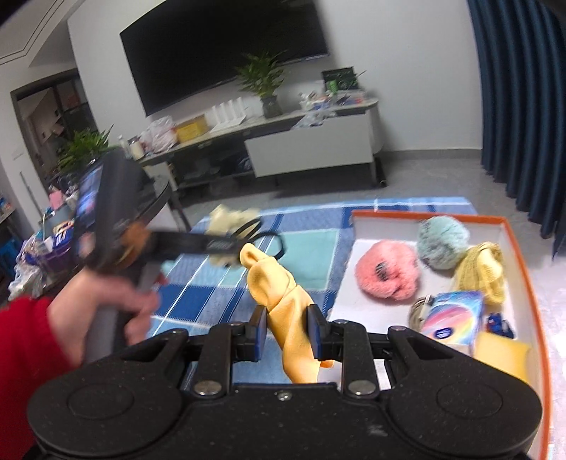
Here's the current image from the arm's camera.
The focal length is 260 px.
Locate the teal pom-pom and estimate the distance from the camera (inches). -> (444, 242), 10.0 inches
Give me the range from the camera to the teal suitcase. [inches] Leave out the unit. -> No teal suitcase in this image.
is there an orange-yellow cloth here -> Yes.
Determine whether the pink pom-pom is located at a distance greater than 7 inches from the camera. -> Yes.
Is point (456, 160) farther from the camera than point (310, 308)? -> Yes.
